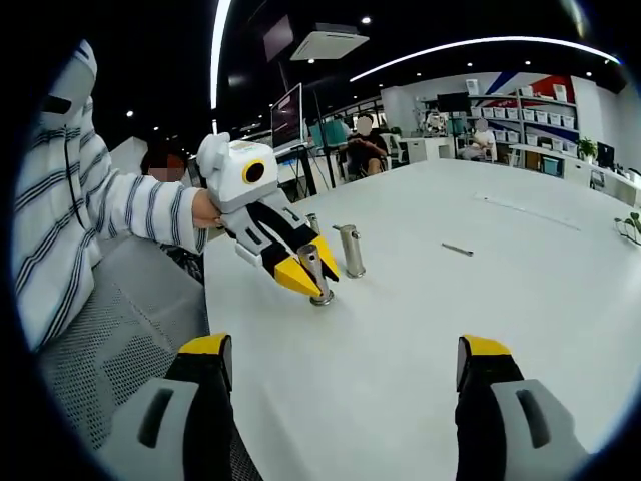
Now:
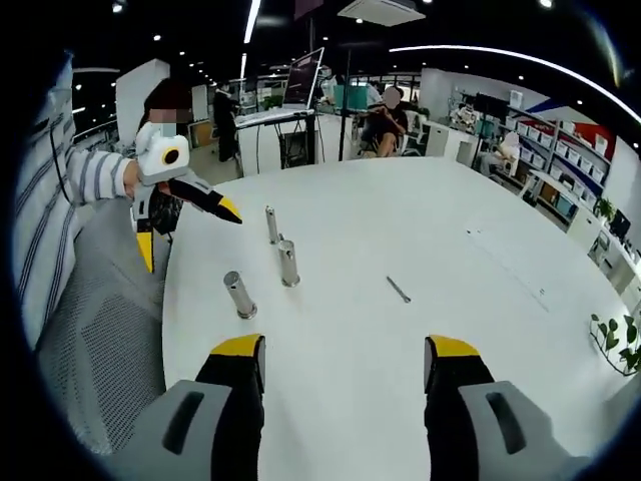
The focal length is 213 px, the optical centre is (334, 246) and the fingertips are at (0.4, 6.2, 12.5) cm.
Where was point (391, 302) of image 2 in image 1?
[456, 260]
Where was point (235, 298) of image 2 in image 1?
[315, 272]
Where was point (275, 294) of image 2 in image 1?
[345, 284]
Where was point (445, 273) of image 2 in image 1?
[484, 228]
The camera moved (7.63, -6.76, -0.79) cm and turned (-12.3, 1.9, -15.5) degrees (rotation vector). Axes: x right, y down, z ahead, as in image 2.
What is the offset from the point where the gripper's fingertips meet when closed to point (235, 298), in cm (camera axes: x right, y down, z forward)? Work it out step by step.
Match in image 1: (315, 272)
Lens distortion: too large to triangulate
Estimated depth ≈ 21.3 cm
Right of the camera ≈ -10.9 cm
Down from the camera ≈ 5.8 cm
From the fingertips = (right, down, depth) - fingertips = (-10.9, 5.8, 21.3) - (0.4, 6.2, 12.5) = (-11.3, -0.4, 8.8) cm
If I closed now, would that point be between the fingertips? no
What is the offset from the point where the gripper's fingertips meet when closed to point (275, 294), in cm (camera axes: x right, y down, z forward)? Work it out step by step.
Match in image 1: (345, 284)
Lens distortion: small
Corrected for the turn = (345, 284) rotated by (12.3, -1.9, 15.5) degrees = (334, 239)
Shift in x = 334 - 275 = 59 px
Pixels from centre = 334 - 334 = 0 px
Depth = (focal length * move right - pixels from centre * move ahead) / shift = (213 * 7.63 - 0 * (-0.79)) / 59 = (1625.19 - 0) / 59 = 1625.19 / 59 = 27.5 cm
Right of the camera ≈ -7.9 cm
Down from the camera ≈ 6.5 cm
From the fingertips = (right, down, depth) - fingertips = (-7.9, 6.5, 27.5) - (0.4, 6.2, 12.5) = (-8.3, 0.3, 15.0) cm
If I closed now, would that point be between the fingertips? no
